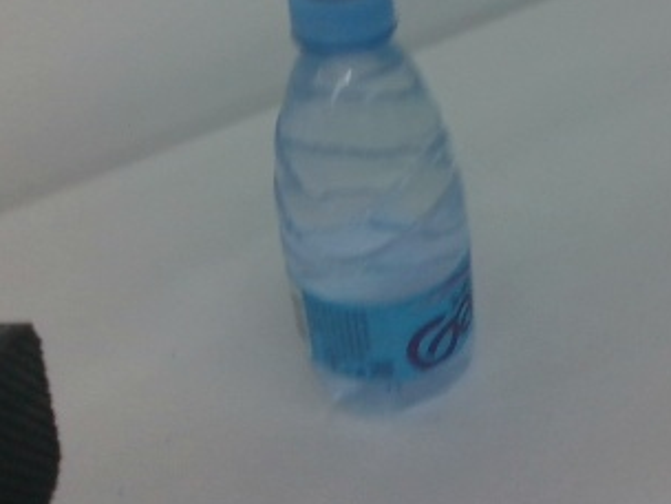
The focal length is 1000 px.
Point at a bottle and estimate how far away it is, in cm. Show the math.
Position in the image: (378, 222)
Endpoints: (274, 199), (460, 174)
Span in pixels = sqrt((460 - 274)^2 + (199 - 174)^2) = 188 px
Physical span ≈ 6.3 cm
Depth = focal length * physical span / span in pixels = 1000 * 6.3 / 188 = 33.5 cm
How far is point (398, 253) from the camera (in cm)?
32.5
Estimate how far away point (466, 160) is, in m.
0.503
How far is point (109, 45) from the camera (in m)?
0.534
